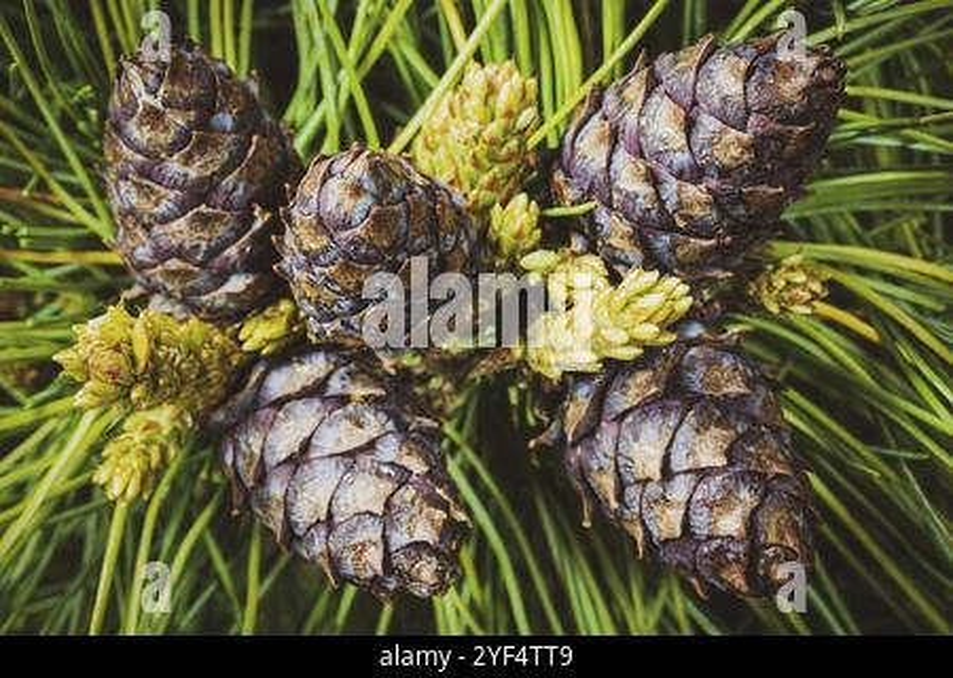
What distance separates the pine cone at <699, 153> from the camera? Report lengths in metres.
0.288
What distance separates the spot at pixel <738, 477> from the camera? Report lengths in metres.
0.296
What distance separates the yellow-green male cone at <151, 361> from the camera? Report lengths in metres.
0.298
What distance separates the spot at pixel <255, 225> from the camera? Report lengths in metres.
0.308
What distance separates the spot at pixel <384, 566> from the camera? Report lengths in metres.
0.295
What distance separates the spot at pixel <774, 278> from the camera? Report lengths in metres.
0.324
